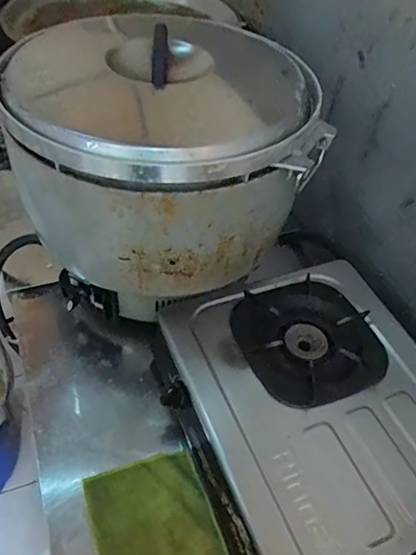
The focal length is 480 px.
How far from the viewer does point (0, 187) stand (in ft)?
3.677

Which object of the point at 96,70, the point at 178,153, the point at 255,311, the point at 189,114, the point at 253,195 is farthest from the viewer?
the point at 96,70

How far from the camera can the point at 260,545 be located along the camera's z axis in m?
0.573

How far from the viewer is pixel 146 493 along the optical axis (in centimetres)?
67.6

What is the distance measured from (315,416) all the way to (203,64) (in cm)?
52.1

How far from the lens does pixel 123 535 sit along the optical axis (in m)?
0.639

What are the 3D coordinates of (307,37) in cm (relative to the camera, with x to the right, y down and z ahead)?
(21.3, -51.4, 103.8)

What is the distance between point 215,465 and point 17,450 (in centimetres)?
92.9

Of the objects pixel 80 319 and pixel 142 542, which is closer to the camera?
pixel 142 542

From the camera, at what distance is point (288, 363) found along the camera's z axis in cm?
72.4

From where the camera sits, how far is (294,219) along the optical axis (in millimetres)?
1136

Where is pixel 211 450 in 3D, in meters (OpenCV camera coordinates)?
(0.005, 0.240, 0.663)

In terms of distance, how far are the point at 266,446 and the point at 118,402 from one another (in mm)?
272

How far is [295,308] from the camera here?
79.3cm

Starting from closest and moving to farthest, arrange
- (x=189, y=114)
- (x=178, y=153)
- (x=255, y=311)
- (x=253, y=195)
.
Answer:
1. (x=178, y=153)
2. (x=253, y=195)
3. (x=189, y=114)
4. (x=255, y=311)

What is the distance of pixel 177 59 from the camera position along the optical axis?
69.7 centimetres

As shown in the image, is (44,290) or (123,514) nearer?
(123,514)

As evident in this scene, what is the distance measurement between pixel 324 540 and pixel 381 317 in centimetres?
39.5

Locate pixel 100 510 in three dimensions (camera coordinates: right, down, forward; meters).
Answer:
(-0.149, 0.323, 0.655)

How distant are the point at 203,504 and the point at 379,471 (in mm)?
245

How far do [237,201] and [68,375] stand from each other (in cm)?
42.4

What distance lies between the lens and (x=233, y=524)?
0.602 meters

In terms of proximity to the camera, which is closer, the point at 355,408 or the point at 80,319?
the point at 355,408
